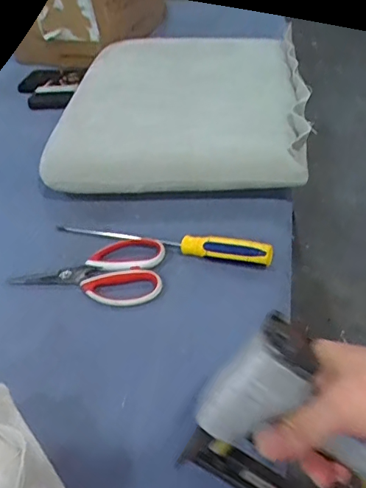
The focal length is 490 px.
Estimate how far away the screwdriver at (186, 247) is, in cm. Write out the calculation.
Edges: (56, 226), (272, 256)
Real size across the view ~ 27.3 cm
Apparent size = sqrt((272 - 56)**2 + (256 - 226)**2) = 218 px
Depth = focal length * real size / apparent size = 490 * 27.3 / 218 = 61.4 cm
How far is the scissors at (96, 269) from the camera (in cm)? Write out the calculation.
Edges: (9, 281), (162, 281)
Real size across the view ~ 18.3 cm
Apparent size = 162 - 9 = 153 px
Depth = focal length * real size / apparent size = 490 * 18.3 / 153 = 58.6 cm
